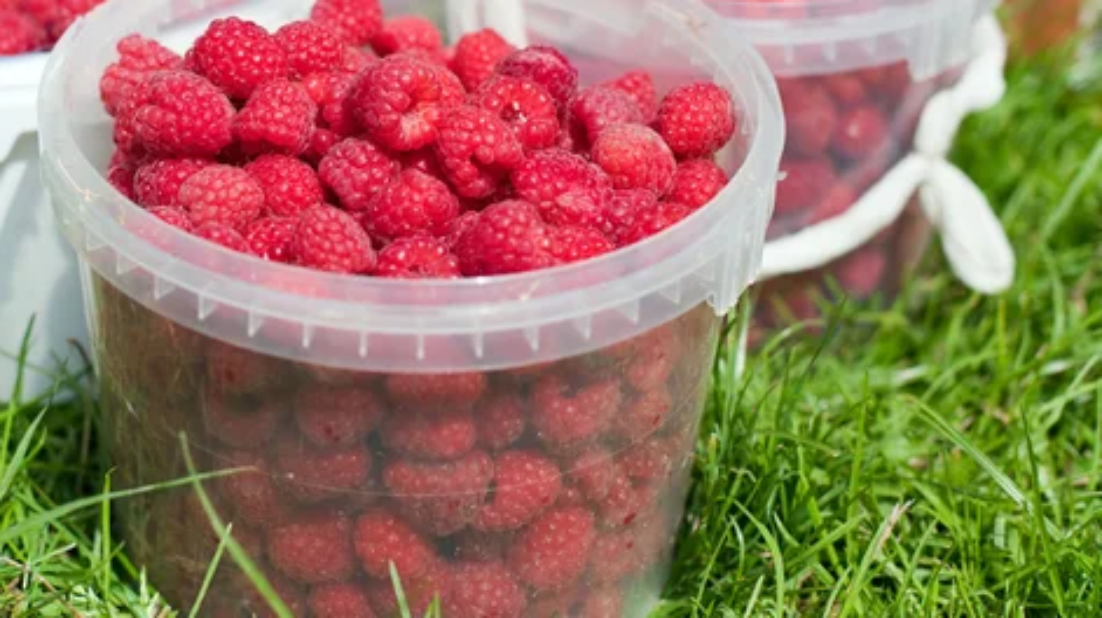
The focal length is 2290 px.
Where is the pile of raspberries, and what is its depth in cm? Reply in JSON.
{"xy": [405, 146], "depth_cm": 50.4}
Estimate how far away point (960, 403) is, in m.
0.605
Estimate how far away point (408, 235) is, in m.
0.497
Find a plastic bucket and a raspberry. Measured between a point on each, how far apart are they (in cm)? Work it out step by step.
Plastic bucket: at (820, 31), depth ~ 59.3 cm
Raspberry: at (403, 101), depth ~ 50.4 cm
Gap across the image ~ 11.0 cm
Depth gap = 59.3 - 50.4 = 8.9 cm
Total distance = sqrt(gap across the image**2 + depth gap**2) = sqrt(11.0**2 + 8.9**2) = 14.1 cm
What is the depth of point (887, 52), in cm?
60.2
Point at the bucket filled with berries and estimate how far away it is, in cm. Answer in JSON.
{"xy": [405, 265], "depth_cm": 48.4}
